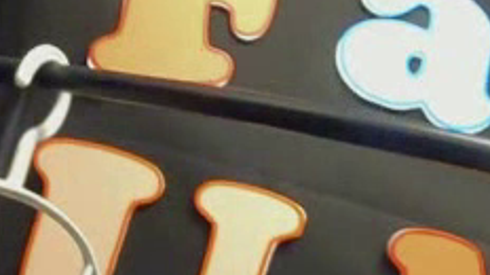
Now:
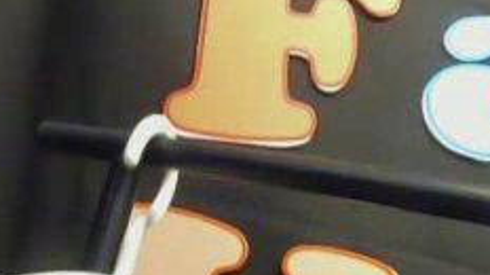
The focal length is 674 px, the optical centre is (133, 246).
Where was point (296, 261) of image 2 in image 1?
[208, 195]
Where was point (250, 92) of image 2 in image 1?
[171, 38]
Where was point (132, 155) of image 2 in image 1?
[23, 77]
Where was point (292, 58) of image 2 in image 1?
[213, 8]
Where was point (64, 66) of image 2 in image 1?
out of view
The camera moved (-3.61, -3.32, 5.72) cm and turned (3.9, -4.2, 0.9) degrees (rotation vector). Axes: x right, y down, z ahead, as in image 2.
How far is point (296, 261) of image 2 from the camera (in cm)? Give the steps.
In image 1: (208, 195)
Lens distortion: too large to triangulate
Depth ≈ 75.2 cm
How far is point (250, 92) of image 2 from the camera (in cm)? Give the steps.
In image 1: (171, 38)
Lens distortion: too large to triangulate
Depth ≈ 80.5 cm
